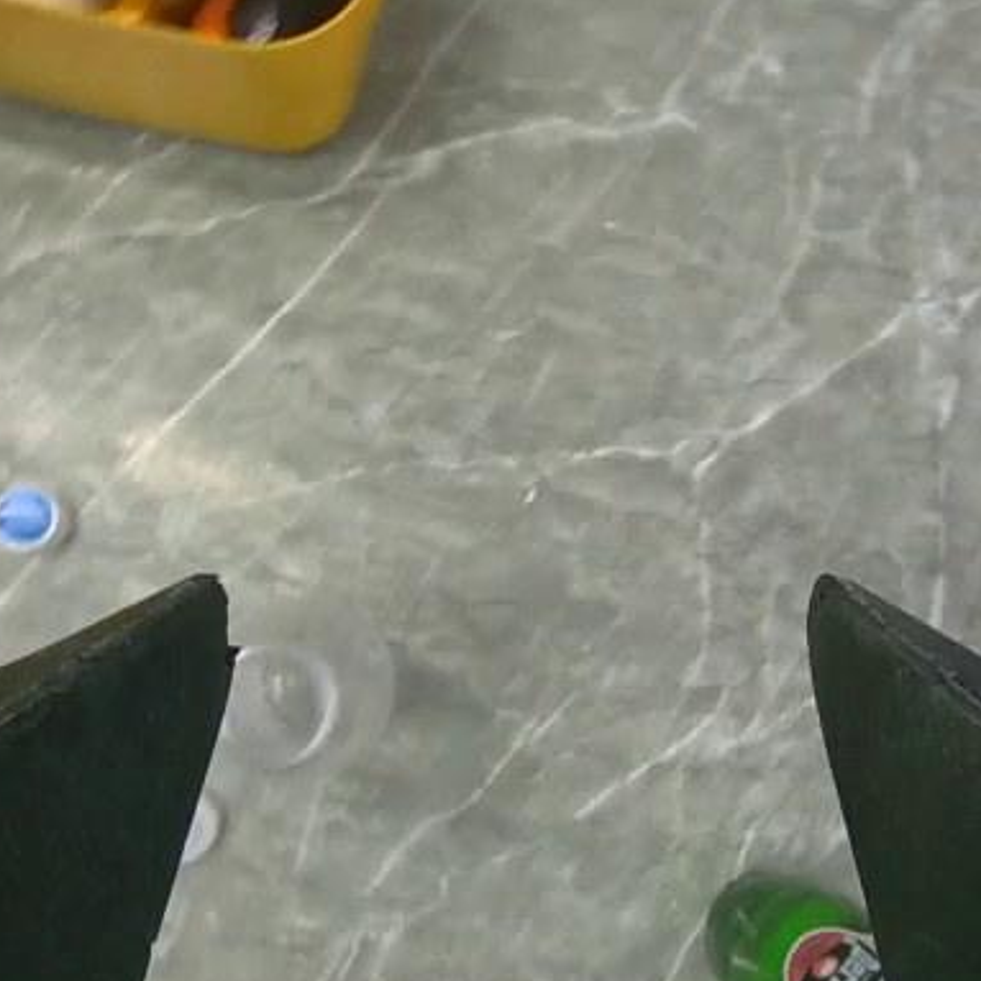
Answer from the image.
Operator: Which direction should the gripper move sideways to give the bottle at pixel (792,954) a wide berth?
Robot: left
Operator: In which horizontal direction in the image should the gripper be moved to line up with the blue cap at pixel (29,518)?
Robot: left
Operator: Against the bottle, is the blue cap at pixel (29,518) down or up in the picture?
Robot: up
